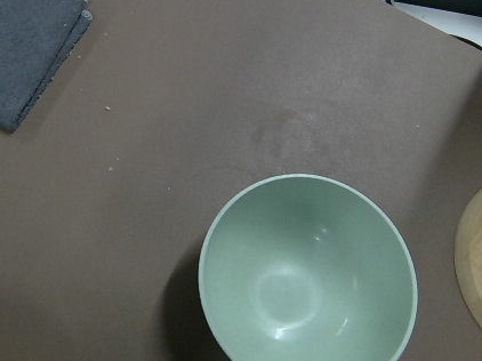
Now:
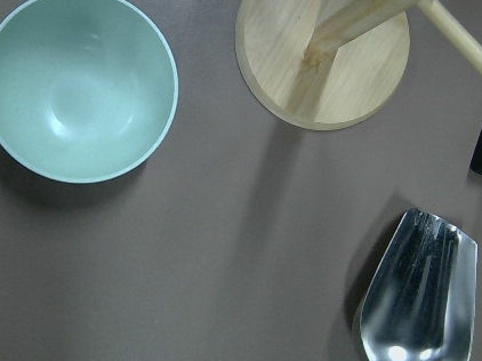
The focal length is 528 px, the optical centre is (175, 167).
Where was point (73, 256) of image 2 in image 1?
out of view
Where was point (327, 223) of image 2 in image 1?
out of view
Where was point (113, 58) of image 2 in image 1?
[326, 252]
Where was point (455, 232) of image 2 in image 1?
out of view
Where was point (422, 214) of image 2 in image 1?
out of view
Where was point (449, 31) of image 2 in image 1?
out of view
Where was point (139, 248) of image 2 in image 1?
out of view
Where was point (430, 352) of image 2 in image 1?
out of view
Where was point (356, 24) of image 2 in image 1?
out of view
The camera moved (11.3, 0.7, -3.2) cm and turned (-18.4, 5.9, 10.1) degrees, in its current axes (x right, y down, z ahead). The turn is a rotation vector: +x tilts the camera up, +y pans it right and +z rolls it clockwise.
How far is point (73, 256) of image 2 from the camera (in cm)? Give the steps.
Same point in image 1: out of view, so can't triangulate
Estimated depth ≈ 41.3 cm
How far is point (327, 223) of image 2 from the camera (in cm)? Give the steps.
Same point in image 1: out of view, so can't triangulate
Estimated depth ≈ 44.1 cm
